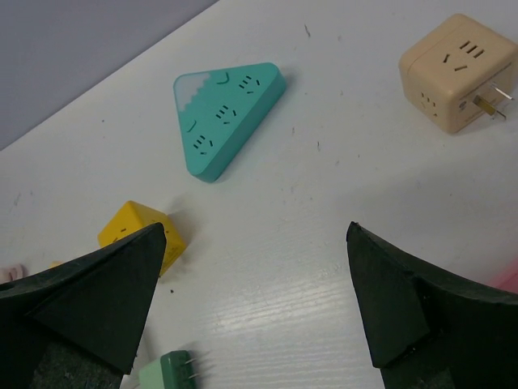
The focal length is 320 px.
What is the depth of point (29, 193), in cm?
58.3
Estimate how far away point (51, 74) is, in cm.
57.1
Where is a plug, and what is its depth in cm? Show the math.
Location: (459, 72)
Endpoints: (410, 47), (503, 100)
Apparent size = √((503 - 410)² + (100 - 47)²) = 107 px
Physical size ≈ 7.9 cm
Depth = focal length × physical size / apparent size = 320 × 7.9 / 107 = 23.6 cm
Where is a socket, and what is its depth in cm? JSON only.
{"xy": [223, 103], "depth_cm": 35.3}
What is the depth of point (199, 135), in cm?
35.5
